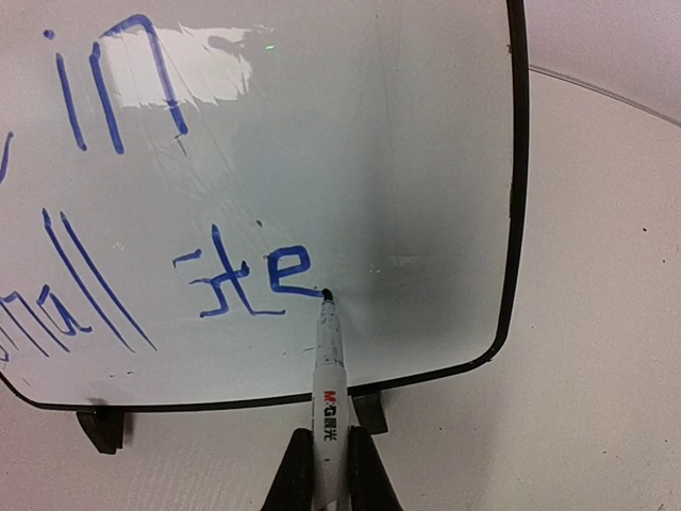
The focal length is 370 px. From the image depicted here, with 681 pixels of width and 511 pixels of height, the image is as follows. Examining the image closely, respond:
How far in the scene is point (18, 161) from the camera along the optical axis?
3.78 inches

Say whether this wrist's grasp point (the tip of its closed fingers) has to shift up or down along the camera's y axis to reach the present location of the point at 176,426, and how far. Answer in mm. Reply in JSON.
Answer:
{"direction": "down", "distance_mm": 49}

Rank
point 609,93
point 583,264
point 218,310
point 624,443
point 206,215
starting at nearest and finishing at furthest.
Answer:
point 206,215 → point 218,310 → point 624,443 → point 583,264 → point 609,93

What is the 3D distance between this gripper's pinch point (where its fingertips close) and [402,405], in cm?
10.6

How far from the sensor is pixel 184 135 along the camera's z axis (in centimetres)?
9.9

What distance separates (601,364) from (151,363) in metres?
0.257

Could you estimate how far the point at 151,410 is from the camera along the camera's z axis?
0.171 meters

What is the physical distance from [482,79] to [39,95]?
0.459 ft

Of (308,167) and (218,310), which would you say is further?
(218,310)

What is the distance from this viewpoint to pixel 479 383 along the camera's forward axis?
7.47 inches

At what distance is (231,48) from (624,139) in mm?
378

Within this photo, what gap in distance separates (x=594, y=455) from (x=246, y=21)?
26.5cm

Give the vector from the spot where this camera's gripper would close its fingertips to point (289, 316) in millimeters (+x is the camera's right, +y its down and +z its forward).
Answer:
(-19, -29, 43)

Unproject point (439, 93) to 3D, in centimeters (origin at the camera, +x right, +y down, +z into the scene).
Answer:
(3.1, -4.8, 9.5)

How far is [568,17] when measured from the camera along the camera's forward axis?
12.00 inches

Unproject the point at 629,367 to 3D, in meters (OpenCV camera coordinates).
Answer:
(0.195, 0.072, 0.180)

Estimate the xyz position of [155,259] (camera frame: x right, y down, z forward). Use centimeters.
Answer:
(-6.3, 0.0, 12.1)

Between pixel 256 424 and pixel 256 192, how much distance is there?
14.0 cm

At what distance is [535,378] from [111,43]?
0.824 ft

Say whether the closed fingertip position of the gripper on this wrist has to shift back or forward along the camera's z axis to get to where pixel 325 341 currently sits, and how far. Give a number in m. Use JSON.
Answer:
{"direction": "forward", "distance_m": 0.020}

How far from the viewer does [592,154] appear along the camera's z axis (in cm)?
26.7

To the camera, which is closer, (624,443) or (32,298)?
(32,298)

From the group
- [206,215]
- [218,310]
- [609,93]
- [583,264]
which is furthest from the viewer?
[609,93]

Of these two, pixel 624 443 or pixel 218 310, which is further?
pixel 624 443

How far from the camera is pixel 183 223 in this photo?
11.4 centimetres

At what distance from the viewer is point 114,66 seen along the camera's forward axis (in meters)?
0.085

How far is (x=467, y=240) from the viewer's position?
12.2 cm
